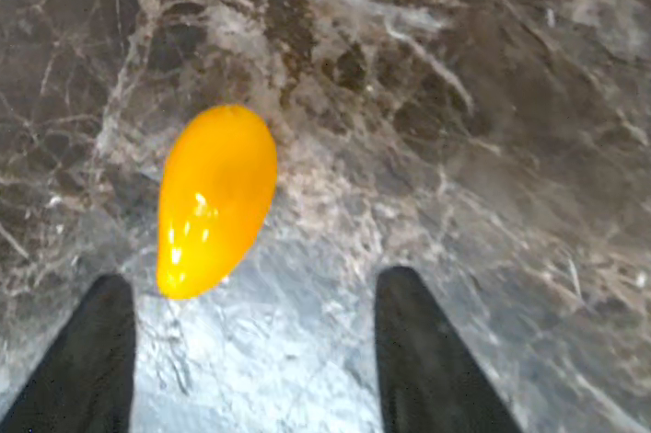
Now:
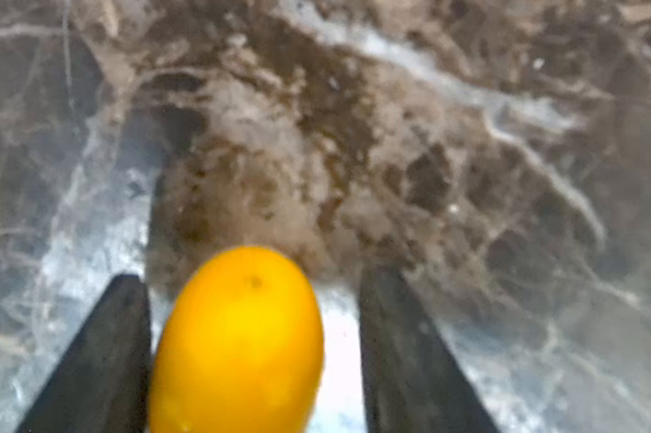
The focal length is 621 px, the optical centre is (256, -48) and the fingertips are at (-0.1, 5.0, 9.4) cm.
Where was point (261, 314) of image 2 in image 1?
[232, 129]
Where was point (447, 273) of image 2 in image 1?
[368, 135]
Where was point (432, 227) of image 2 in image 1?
[355, 102]
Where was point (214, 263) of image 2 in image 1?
[205, 112]
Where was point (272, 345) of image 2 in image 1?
[239, 146]
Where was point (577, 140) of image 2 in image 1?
[447, 35]
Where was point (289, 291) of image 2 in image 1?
[254, 124]
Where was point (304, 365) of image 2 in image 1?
[260, 164]
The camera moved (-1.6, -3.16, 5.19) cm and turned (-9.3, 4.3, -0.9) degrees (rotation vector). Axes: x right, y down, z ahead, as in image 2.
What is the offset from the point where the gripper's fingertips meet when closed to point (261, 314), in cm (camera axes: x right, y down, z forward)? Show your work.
In image 1: (232, 129)
Lens distortion: small
Corrected for the turn = (232, 129) rotated by (9.3, -4.3, 0.9) degrees = (185, 24)
Disparity in y = 24 - 314 = -290 px
Pixels from centre = 24 - (-48) = 72 px
Depth = (focal length * move down - pixels from centre * move ahead) / disparity = (621 * (-3.16) - 72 * 5.19) / (-290) = (-1962.36 - 373.68) / (-290) = -2336.04 / (-290) = 8.1 cm
Right of the camera ≈ 0.1 cm
Down from the camera ≈ 4.4 cm
From the fingertips = (right, down, depth) - fingertips = (0.1, 4.4, 8.1) - (-0.1, 5.0, 9.4) = (0.2, -0.6, -1.3) cm
Would the fingertips close on that exact spot? maybe
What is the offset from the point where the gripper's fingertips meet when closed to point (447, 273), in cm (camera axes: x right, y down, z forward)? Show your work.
In image 1: (368, 135)
Lens distortion: small
Corrected for the turn = (368, 135) rotated by (9.3, -4.3, 0.9) degrees = (315, 30)
Disparity in y = 30 - 273 = -243 px
Pixels from centre = 30 - (-48) = 78 px
Depth = (focal length * move down - pixels from centre * move ahead) / disparity = (621 * (-3.16) - 78 * 5.19) / (-243) = (-1962.36 - 404.82) / (-243) = -2367.18 / (-243) = 9.7 cm
Right of the camera ≈ 3.0 cm
Down from the camera ≈ 4.7 cm
From the fingertips = (right, down, depth) - fingertips = (3.0, 4.7, 9.7) - (-0.1, 5.0, 9.4) = (3.1, -0.3, 0.3) cm
Would the fingertips close on that exact spot? maybe
